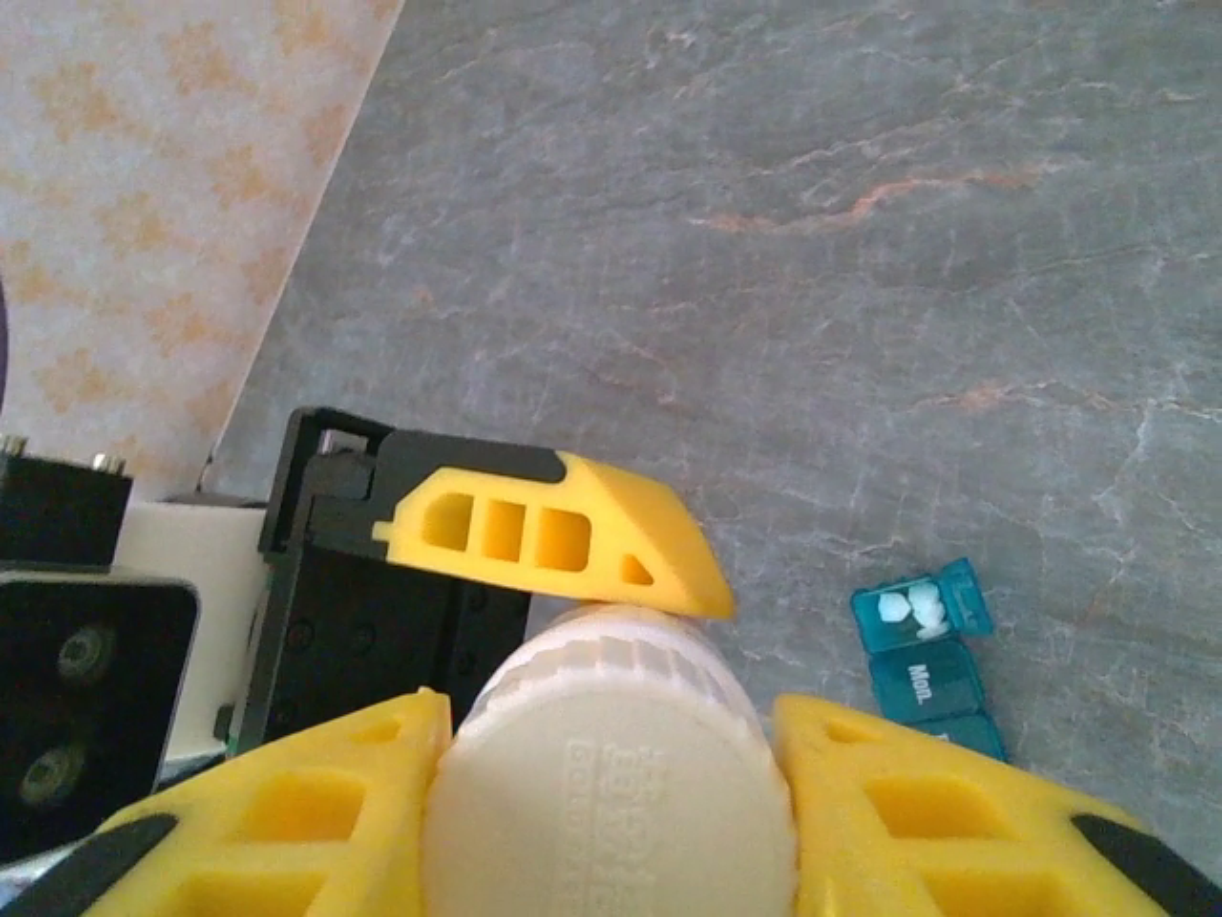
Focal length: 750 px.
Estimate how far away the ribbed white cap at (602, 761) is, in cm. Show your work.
Real size ~ 3.4 cm
Endpoints: (442, 761), (774, 761)
Size in the image = 774 - 442 = 332 px
Depth = focal length * real size / size in the image = 750 * 3.4 / 332 = 7.7 cm
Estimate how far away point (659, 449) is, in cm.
41.3
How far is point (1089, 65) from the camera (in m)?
0.321
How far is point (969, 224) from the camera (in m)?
0.339
